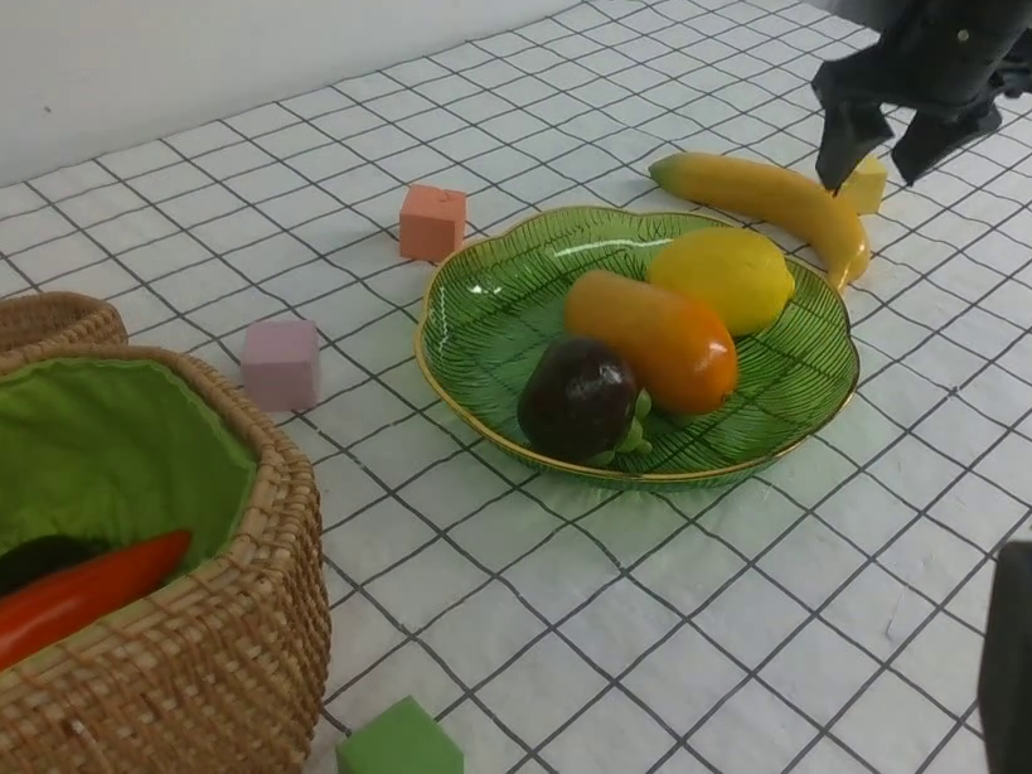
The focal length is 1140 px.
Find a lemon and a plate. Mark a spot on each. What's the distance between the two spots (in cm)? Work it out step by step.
Lemon: at (720, 265), depth: about 67.0 cm
Plate: at (495, 293), depth: about 70.9 cm
Difference in the image plane: about 13.8 cm
Depth difference = 70.9 - 67.0 = 3.9 cm
Distance = sqrt(difference in the image plane^2 + depth difference^2) = sqrt(13.8^2 + 3.9^2) = 14.3 cm
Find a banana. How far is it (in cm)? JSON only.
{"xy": [741, 185], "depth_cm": 84.0}
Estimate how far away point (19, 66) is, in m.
0.76
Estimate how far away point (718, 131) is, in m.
0.97
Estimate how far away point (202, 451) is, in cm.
44.7
